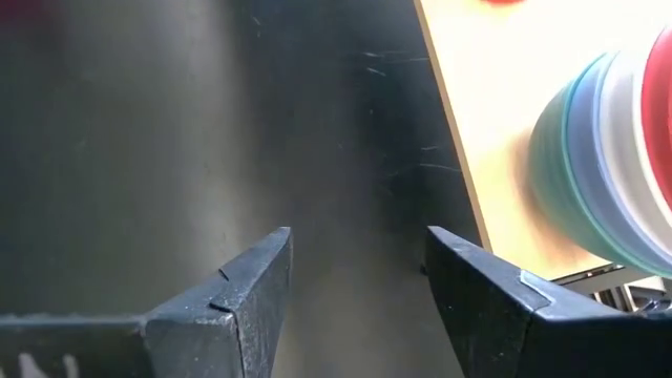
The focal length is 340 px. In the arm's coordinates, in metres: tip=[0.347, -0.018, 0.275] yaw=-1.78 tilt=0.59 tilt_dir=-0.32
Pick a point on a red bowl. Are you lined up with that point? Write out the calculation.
Red bowl: at (656, 88)
Where the gripper would land: (326, 264)
Error right in the picture ≈ 0.139 m
Error up in the picture ≈ 0.074 m
Picture right, in the arm's axes = (cos(yaw), sin(yaw)) = (cos(-1.78), sin(-1.78)) = (-0.208, -0.978)
Picture up, in the arm's axes = (-sin(yaw), cos(yaw)) = (0.978, -0.208)
Move = error right × picture right + error up × picture up = 0.139 × (-0.208, -0.978) + 0.074 × (0.978, -0.208) = (0.043, -0.151) m
Target = tip + move = (0.347, -0.018) + (0.043, -0.151) = (0.390, -0.169) m
Distance to move = √(0.043² + (-0.151)²) = 0.157 m
Lined up (within 0.02 m)? 0.157 ≥ 0.02, so no
